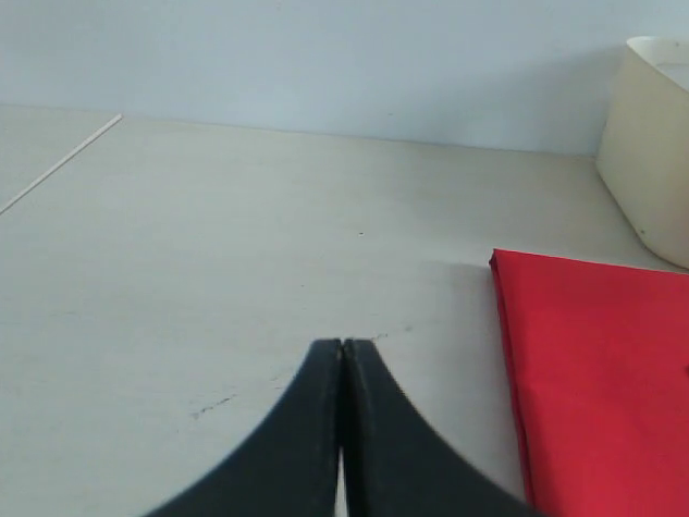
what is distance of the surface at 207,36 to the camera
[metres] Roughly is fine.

0.59 metres.

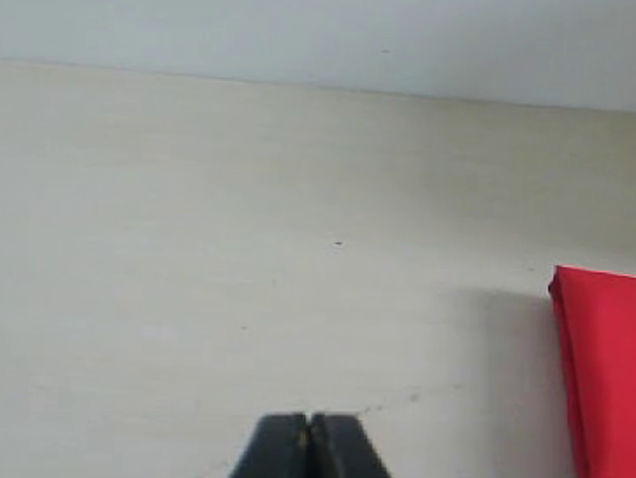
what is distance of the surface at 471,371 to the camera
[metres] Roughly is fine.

0.39 metres.

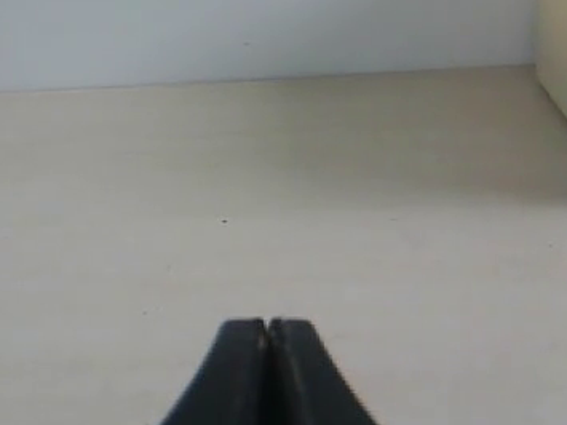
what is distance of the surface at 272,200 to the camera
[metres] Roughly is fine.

0.54 metres.

